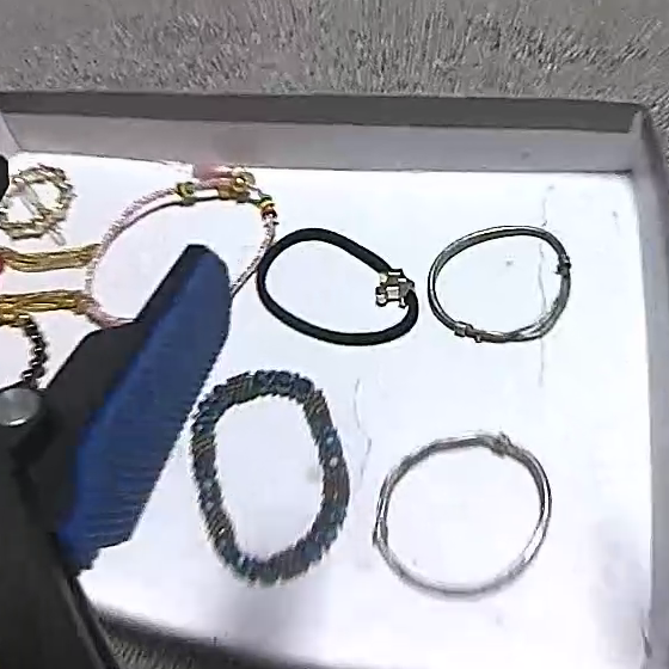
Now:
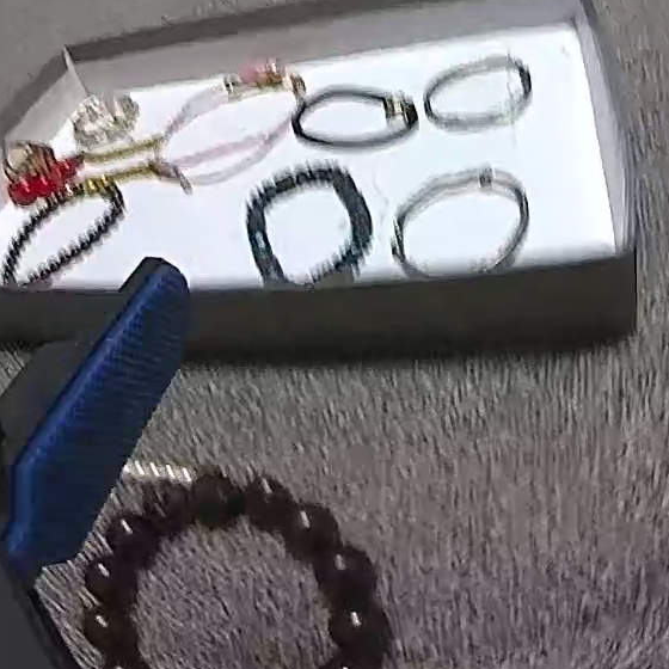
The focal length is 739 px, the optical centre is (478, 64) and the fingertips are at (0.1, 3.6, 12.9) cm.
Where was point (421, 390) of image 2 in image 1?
out of view
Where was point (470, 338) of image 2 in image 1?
out of view
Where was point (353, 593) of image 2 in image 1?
out of view
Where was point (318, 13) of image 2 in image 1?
[304, 113]
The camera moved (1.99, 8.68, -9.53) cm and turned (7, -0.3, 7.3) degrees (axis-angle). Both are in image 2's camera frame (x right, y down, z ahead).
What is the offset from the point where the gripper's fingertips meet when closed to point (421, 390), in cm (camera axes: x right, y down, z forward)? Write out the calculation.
Same point in image 1: out of view, so can't triangulate
Depth ≈ 19.8 cm
Right of the camera ≈ -1.6 cm
Down from the camera ≈ 9.4 cm
From the fingertips = (right, down, depth) − fingertips = (-1.6, 9.4, 19.8) − (0.1, 3.6, 12.9) = (-1.7, 5.8, 6.9) cm
Between the fingers? no
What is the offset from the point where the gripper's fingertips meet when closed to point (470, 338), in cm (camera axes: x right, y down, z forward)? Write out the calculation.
Same point in image 1: out of view, so can't triangulate
Depth ≈ 20.6 cm
Right of the camera ≈ -0.2 cm
Down from the camera ≈ 8.0 cm
From the fingertips = (right, down, depth) − fingertips = (-0.2, 8.0, 20.6) − (0.1, 3.6, 12.9) = (-0.3, 4.4, 7.7) cm
Between the fingers? no
